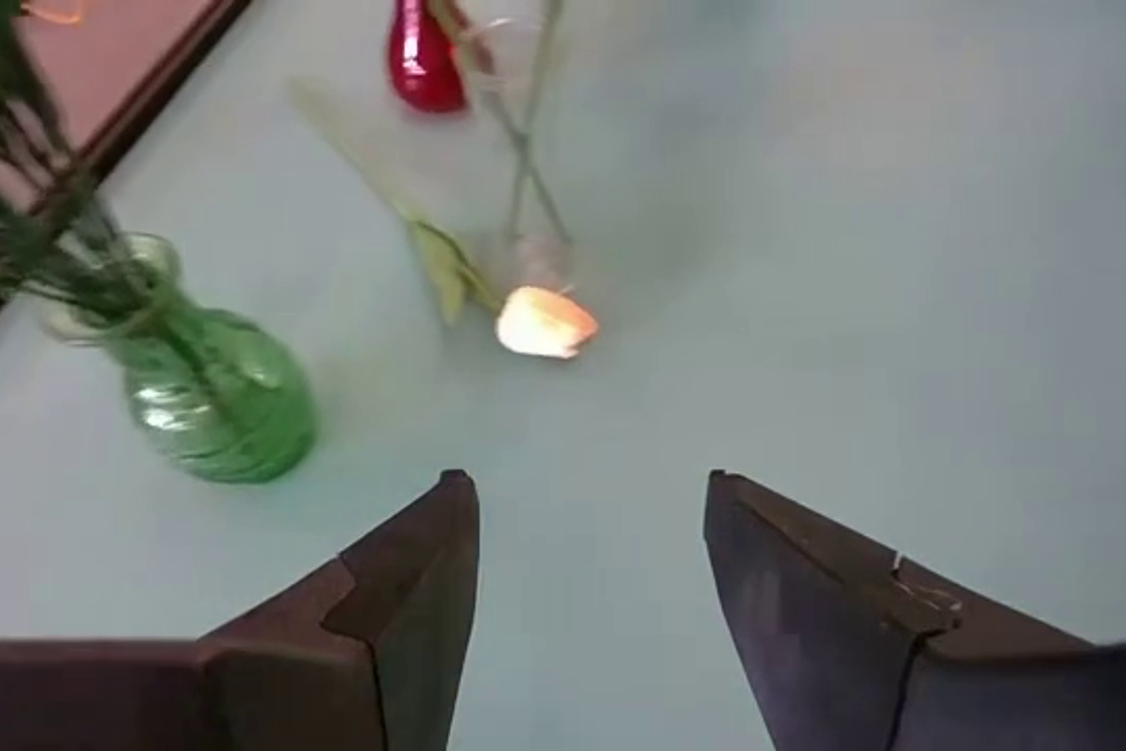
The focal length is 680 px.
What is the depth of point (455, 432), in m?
0.35
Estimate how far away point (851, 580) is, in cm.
6.9
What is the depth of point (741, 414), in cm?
34.4
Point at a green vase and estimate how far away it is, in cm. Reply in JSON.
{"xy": [222, 409], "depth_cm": 28.8}
